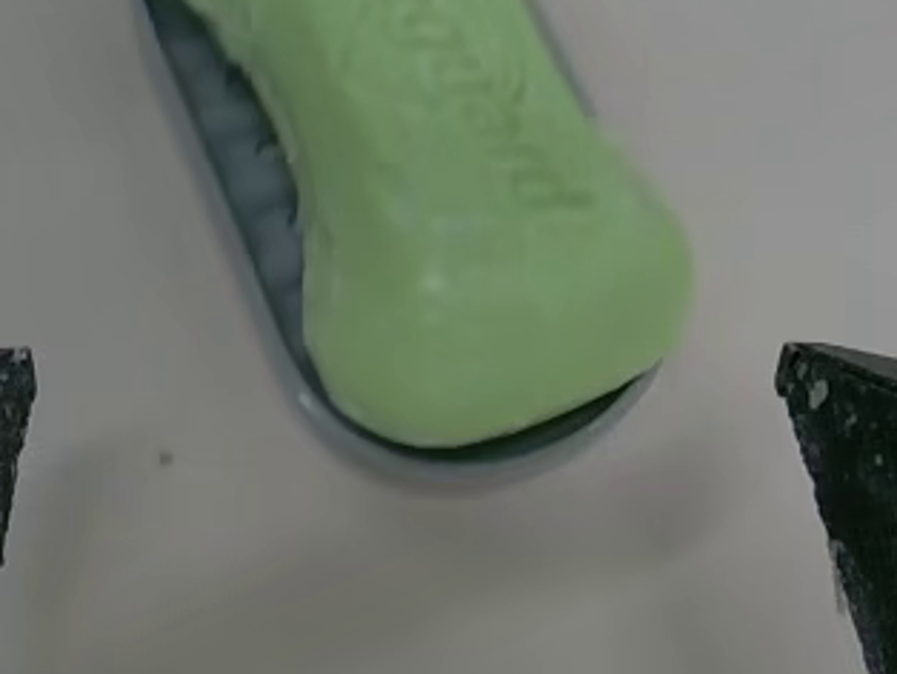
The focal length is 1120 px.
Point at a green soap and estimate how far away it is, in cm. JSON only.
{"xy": [427, 115], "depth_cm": 13.5}
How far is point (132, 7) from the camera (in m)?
0.167
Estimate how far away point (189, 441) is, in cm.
13.9
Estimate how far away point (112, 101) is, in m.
0.160
